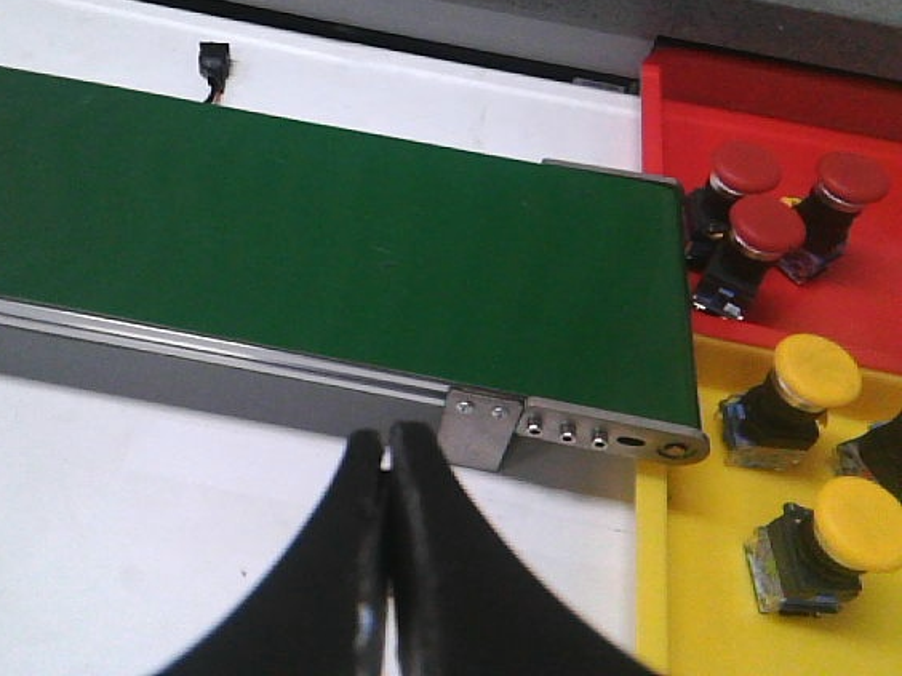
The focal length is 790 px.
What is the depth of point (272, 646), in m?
0.064
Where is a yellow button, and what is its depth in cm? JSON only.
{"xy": [858, 516], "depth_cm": 31.0}
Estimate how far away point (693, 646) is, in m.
0.347
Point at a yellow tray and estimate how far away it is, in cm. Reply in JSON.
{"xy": [698, 512], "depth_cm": 38.5}
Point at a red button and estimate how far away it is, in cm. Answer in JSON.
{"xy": [854, 179], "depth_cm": 43.1}
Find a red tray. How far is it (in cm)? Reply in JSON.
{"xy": [704, 99], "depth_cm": 57.4}
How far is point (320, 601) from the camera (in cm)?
7.1
